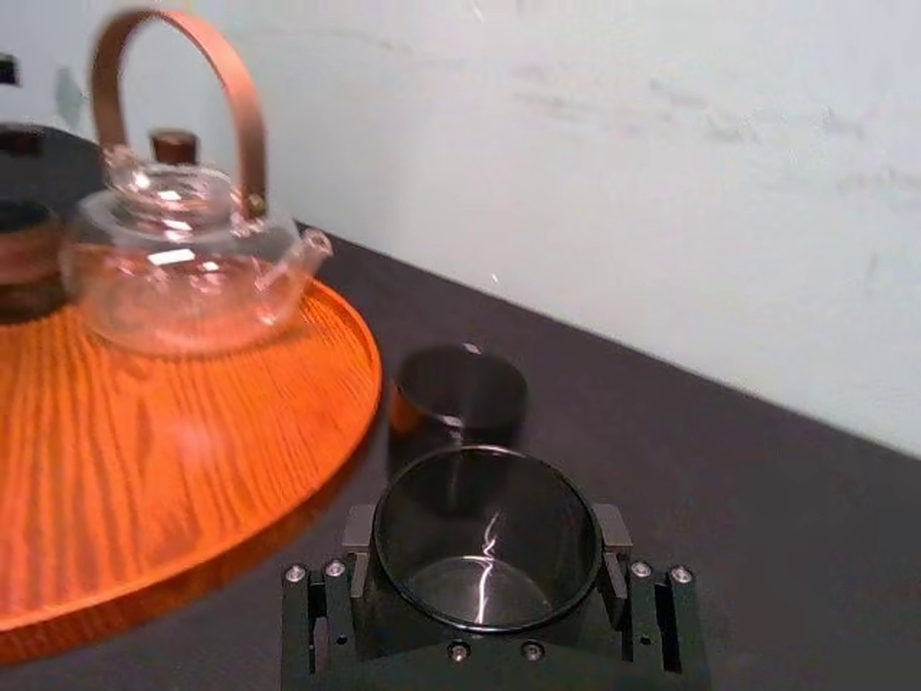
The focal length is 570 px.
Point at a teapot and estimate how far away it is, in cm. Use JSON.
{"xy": [180, 265], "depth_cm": 32.2}
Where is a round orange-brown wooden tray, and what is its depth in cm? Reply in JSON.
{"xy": [154, 474], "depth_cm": 26.9}
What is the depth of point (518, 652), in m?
0.121
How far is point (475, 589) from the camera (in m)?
0.193
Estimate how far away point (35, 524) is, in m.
0.236
